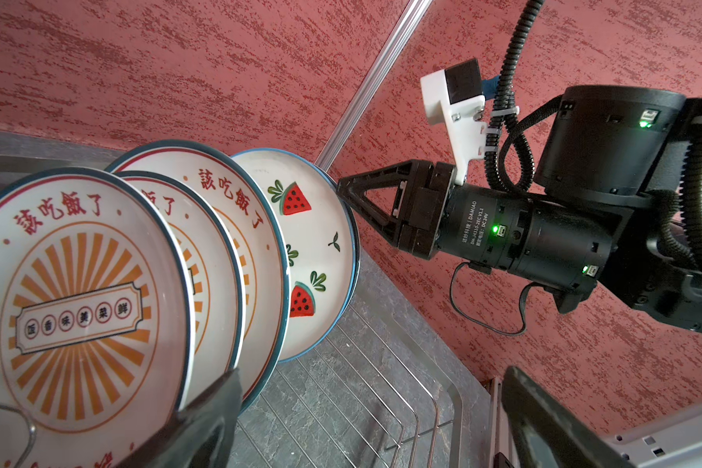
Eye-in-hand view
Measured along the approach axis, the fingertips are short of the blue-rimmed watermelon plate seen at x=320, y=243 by 17.7 cm.
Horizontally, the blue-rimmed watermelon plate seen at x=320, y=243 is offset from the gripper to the left.
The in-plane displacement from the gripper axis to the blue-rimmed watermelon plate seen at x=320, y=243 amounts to 5.0 cm left and 4.3 cm down.
